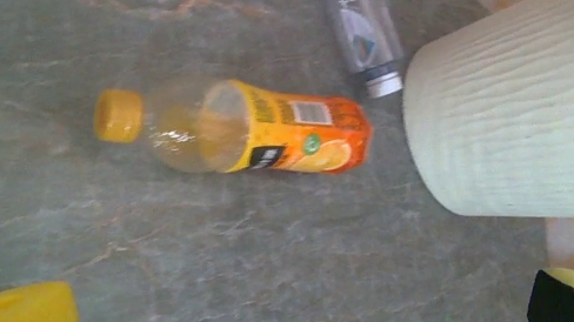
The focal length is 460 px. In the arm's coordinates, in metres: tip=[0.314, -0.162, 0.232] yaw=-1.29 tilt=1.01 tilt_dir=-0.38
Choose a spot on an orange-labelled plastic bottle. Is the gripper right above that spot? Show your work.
Orange-labelled plastic bottle: pixel (244, 128)
Spot straight below the gripper: (21, 273)
Gap right in the picture ≈ 0.099 m
Gap up in the picture ≈ 0.086 m
Picture right, in the arm's axes = (cos(yaw), sin(yaw)) = (cos(-1.29), sin(-1.29)) = (0.277, -0.961)
Picture up, in the arm's axes = (-sin(yaw), cos(yaw)) = (0.961, 0.277)
Move = gap right × picture right + gap up × picture up = 0.099 × (0.277, -0.961) + 0.086 × (0.961, 0.277) = (0.110, -0.071) m
New position = tip + move = (0.314, -0.162) + (0.110, -0.071) = (0.424, -0.233) m
Distance to move = √(0.110² + (-0.071)²) = 0.131 m
Lined up (within 0.02 m)? 0.131 ≥ 0.02, so no
